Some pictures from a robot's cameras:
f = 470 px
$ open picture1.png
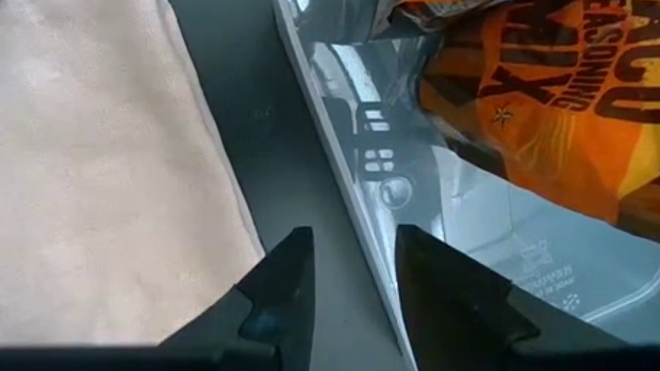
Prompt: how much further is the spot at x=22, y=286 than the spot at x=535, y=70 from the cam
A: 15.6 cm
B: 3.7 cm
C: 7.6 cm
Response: B

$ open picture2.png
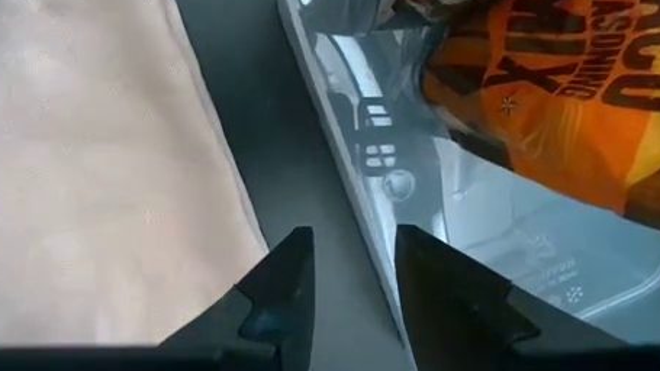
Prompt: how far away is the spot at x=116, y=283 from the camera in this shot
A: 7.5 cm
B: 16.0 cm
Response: B

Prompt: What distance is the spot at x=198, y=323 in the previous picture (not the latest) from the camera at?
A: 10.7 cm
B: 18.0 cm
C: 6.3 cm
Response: C

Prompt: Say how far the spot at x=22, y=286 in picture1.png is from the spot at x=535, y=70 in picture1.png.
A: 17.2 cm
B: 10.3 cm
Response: A

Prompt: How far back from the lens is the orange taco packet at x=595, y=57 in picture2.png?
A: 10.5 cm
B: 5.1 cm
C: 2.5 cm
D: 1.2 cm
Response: A

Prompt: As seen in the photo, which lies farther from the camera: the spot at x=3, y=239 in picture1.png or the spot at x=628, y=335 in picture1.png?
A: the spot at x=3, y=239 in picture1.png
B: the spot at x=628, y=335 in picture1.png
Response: B

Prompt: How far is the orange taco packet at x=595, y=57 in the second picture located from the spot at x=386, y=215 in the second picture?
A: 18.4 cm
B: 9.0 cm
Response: B

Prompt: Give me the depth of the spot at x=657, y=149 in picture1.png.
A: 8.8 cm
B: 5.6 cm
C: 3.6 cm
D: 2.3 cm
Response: A

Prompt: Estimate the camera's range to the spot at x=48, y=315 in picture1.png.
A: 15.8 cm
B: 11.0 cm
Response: A

